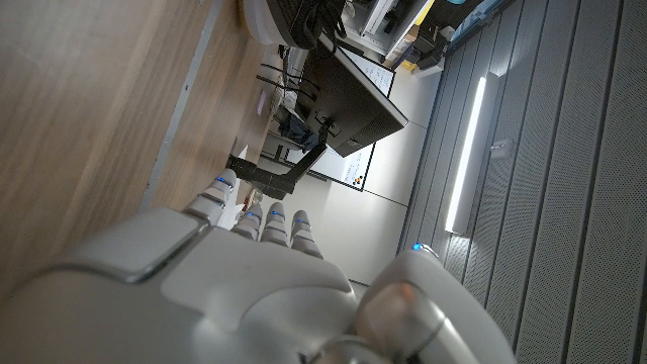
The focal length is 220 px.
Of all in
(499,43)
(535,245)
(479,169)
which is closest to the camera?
(535,245)

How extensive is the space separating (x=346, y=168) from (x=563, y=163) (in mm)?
1388

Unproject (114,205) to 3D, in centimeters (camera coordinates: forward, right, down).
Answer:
(19.3, -17.6, 1.5)

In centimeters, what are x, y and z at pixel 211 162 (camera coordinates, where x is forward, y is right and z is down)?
(40.2, -19.3, -4.2)

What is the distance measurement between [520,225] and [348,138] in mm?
1188

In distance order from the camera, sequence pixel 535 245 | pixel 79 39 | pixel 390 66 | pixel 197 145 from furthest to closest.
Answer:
pixel 390 66 > pixel 535 245 > pixel 197 145 > pixel 79 39

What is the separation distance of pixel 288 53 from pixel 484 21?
232.7cm

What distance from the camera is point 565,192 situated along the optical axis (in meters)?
1.160

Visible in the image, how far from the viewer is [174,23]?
7.78 inches

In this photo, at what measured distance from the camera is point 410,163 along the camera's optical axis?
8.079ft

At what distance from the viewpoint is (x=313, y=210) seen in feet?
7.470

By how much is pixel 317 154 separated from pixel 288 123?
745 millimetres

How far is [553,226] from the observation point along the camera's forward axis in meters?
1.162

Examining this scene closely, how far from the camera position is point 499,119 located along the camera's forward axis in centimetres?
168.9

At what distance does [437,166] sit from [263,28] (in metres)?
2.254

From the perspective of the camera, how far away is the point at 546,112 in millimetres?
1381

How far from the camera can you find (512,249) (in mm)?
1316

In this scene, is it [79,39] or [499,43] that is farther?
[499,43]

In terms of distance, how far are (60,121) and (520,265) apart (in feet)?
5.739

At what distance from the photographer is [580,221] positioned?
1.066m

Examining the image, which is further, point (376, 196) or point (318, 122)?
point (376, 196)

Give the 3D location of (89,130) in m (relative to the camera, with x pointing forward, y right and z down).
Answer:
(0.148, -0.152, -0.035)

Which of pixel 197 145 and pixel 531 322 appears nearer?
pixel 197 145
